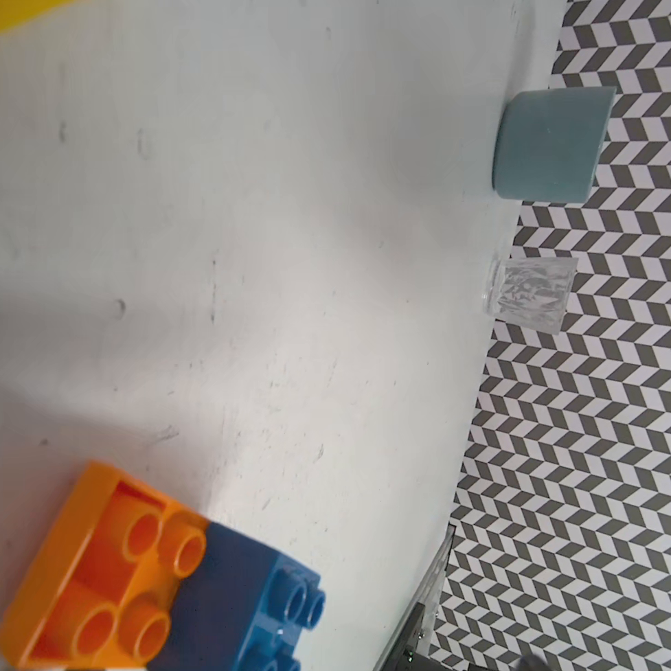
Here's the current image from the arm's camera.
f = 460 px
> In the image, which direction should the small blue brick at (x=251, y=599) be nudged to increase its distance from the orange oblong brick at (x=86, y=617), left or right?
right
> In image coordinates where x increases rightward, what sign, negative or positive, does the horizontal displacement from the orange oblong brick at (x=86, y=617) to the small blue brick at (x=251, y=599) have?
positive
